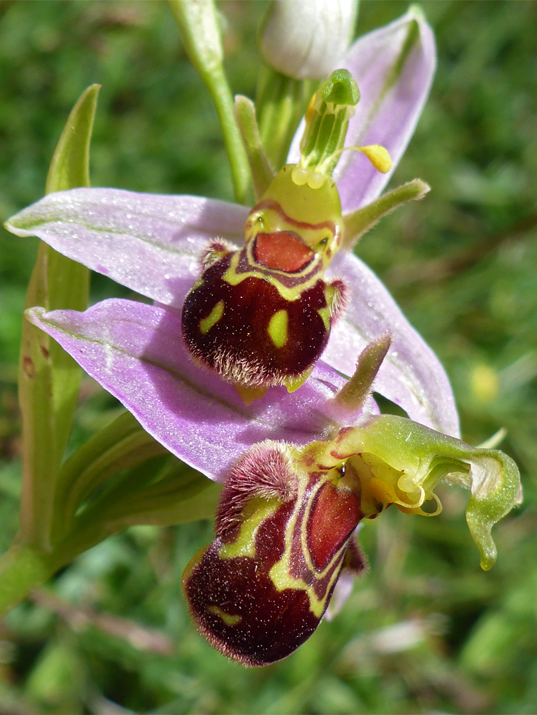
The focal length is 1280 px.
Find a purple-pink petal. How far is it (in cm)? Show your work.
Location: (183, 386)
Edge pixels: (26, 313), (321, 437)
Span in the image = √((321 - 26)² + (437 - 313)²) = 320 px
Physical span ≈ 1.4 cm
Depth = focal length · physical span / span in the image = 1280 · 1.4 / 320 = 5.6 cm
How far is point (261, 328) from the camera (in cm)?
5.4
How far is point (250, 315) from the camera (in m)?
0.054
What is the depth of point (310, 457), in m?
0.056
